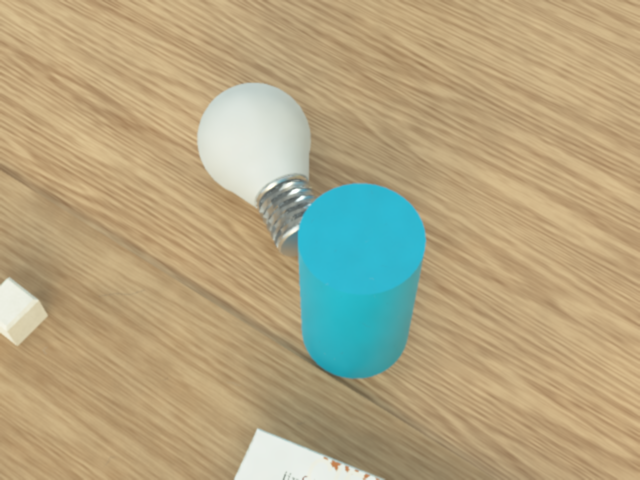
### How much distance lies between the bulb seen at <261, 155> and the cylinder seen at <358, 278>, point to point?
about 3.7 inches

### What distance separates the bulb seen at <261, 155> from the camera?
about 15.9 inches

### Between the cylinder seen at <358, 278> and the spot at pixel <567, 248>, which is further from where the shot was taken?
the spot at pixel <567, 248>

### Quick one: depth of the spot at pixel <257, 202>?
about 16.2 inches

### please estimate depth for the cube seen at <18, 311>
about 15.5 inches

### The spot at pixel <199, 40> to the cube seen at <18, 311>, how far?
about 6.9 inches

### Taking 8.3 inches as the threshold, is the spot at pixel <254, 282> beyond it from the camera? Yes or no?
yes

